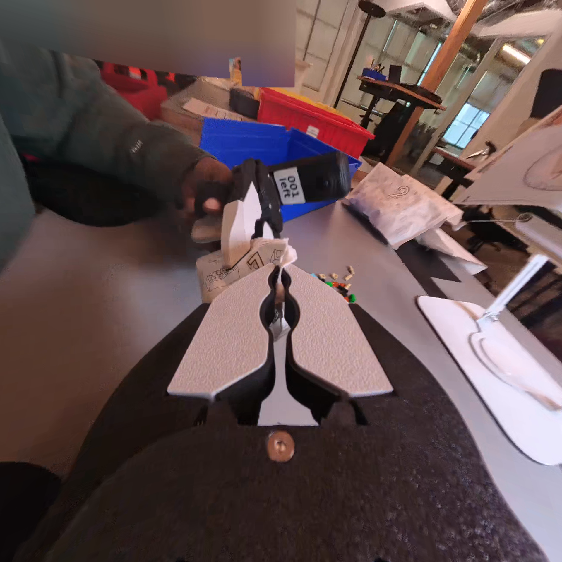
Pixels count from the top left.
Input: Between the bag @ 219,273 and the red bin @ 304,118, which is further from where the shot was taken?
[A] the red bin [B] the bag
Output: [A]
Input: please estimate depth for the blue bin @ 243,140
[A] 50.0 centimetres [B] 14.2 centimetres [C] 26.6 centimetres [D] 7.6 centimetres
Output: [A]
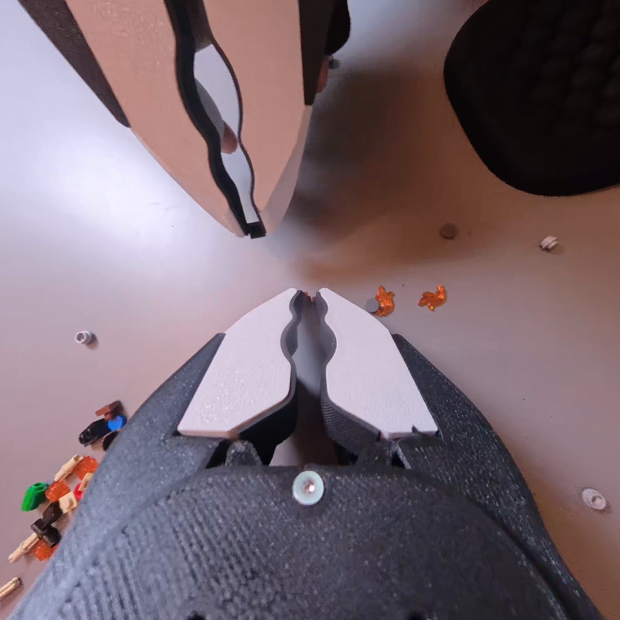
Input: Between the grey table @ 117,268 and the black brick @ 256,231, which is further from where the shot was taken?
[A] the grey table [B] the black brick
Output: [A]
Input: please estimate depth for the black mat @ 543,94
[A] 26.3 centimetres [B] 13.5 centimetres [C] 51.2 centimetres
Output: [B]
